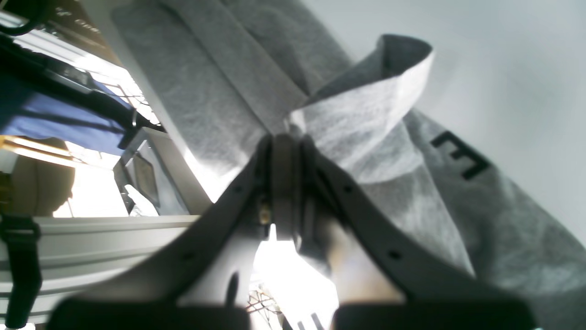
(1) what is distance between point (203, 168) and point (349, 224)
Report lengths in m. Answer in JSON.
Solution: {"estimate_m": 0.263}
(2) what is distance between point (221, 248) and point (324, 194)
Report lengths in m. Answer in JSON.
Solution: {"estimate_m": 0.039}
(3) Between point (221, 248) and point (206, 139), which is nearer the lens? Answer in JSON.
Solution: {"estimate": "point (221, 248)"}
(4) Measure how far point (251, 85) and point (227, 228) are from each other. Report lengths in m. Answer in JSON.
Solution: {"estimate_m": 0.220}
(5) Estimate the camera's range to point (203, 168). Report lengths in m. Answer in JSON.
Solution: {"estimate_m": 0.301}
(6) is point (251, 85) behind point (349, 224) depth-wise
Answer in JSON.
Solution: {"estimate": true}
(7) How far away from the viewer does point (324, 194) sit, in m? Answer in JSON.
Solution: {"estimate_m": 0.086}
(8) In this picture, how far from the camera is point (227, 228), in m? Answer in JSON.
Solution: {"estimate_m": 0.068}
